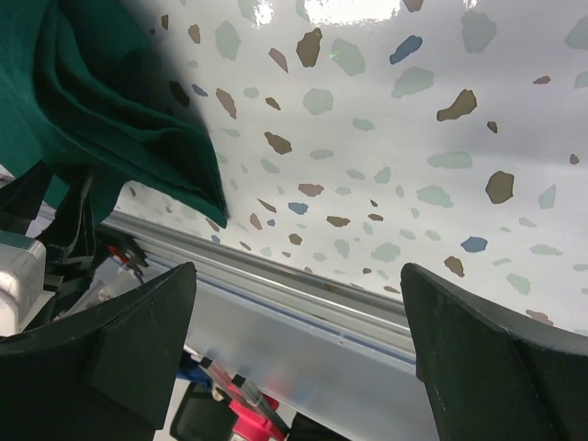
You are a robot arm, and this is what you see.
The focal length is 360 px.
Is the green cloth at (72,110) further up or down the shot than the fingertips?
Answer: Up.
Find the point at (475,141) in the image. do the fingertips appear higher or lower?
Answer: Lower.
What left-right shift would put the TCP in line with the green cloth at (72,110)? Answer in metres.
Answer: 0.141 m left.
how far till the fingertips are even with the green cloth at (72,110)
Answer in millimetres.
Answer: 115 mm.
